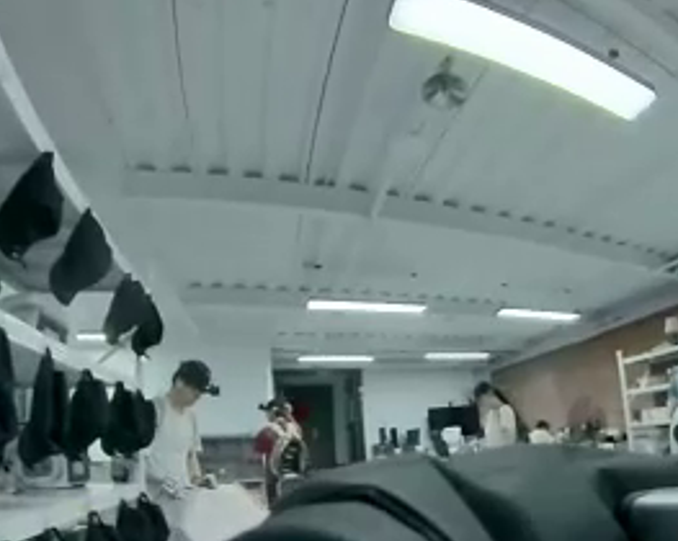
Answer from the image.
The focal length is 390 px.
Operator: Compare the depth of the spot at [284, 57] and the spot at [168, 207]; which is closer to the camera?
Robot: The spot at [284, 57].
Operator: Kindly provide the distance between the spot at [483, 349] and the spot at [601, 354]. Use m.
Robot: 1.54 m.
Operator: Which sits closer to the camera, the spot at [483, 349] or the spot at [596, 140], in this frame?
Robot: The spot at [596, 140].
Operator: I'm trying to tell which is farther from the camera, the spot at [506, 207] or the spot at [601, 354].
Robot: The spot at [601, 354].
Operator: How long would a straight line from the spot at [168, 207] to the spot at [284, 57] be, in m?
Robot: 1.64 m.
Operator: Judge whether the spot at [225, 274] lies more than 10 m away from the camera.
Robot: No.
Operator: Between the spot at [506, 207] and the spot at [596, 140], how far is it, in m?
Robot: 0.96 m.
